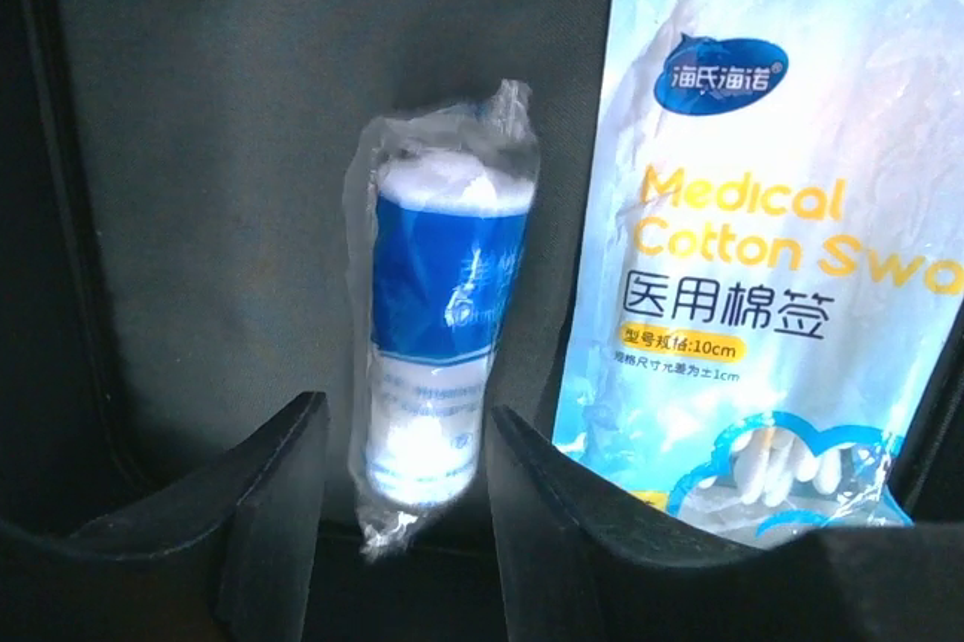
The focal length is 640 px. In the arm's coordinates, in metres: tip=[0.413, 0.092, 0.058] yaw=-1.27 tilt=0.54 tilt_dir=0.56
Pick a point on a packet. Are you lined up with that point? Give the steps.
Packet: pixel (805, 193)
Spot straight below the gripper: (404, 412)
Offset right in the image ≈ 0.081 m
Offset up in the image ≈ 0.051 m
Image right, in the arm's axes = (cos(yaw), sin(yaw)) = (cos(-1.27), sin(-1.27)) = (0.296, -0.955)
Image up, in the arm's axes = (-sin(yaw), cos(yaw)) = (0.955, 0.296)
Move = offset right · image right + offset up · image up = 0.081 · (0.296, -0.955) + 0.051 · (0.955, 0.296) = (0.073, -0.062) m
New position = tip + move = (0.413, 0.092) + (0.073, -0.062) = (0.486, 0.030) m
Distance to move = √(0.073² + (-0.062)²) = 0.096 m
Lined up (within 0.02 m)? 0.096 ≥ 0.02, so no
